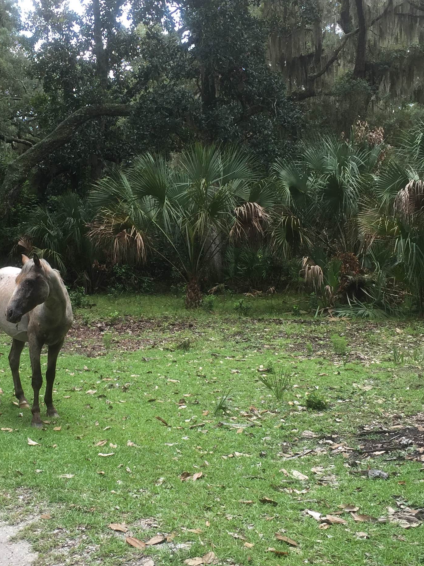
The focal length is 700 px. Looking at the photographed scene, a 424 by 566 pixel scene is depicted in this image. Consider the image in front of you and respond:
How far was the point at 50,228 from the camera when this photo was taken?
18.7m

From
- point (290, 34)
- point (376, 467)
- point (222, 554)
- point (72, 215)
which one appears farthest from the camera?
point (290, 34)

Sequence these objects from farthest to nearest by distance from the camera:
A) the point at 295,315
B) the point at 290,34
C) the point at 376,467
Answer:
the point at 290,34
the point at 295,315
the point at 376,467

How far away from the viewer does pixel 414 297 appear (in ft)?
44.3

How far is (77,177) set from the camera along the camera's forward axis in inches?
874

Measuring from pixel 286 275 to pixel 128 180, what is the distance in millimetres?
4813

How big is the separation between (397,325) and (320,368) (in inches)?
152

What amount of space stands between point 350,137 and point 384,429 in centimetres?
1491

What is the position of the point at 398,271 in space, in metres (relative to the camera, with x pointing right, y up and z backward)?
(3.52, 0.21, -13.46)

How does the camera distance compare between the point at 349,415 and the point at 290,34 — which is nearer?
the point at 349,415

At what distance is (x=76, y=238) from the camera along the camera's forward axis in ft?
60.7

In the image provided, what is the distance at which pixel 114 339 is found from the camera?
486 inches

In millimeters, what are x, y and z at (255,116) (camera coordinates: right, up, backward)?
(1236, 4760, -20128)

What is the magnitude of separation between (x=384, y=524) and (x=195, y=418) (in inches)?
111

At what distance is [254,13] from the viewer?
74.4 feet

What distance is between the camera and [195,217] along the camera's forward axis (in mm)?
14682

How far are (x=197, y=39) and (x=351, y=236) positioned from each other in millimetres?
8501

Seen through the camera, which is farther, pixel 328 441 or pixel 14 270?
pixel 14 270

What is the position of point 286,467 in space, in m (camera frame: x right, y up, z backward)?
(0.58, -1.46, -5.53)

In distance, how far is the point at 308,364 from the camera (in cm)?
961

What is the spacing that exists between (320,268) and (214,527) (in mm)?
10755

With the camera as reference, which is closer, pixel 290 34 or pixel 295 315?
pixel 295 315

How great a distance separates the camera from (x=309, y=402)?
7287 millimetres
